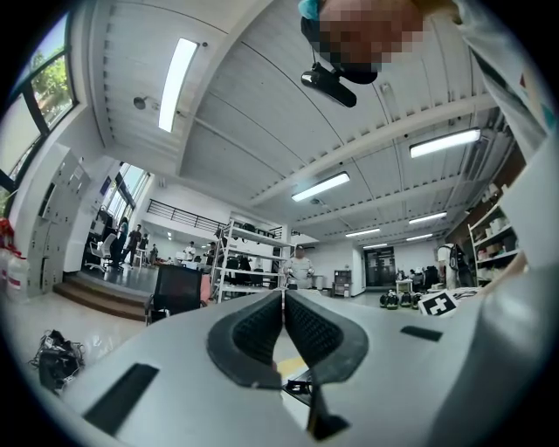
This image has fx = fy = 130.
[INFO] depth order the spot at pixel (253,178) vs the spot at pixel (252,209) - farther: the spot at pixel (252,209)
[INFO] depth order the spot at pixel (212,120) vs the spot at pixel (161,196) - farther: the spot at pixel (161,196)
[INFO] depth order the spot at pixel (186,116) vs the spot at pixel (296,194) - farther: the spot at pixel (296,194)
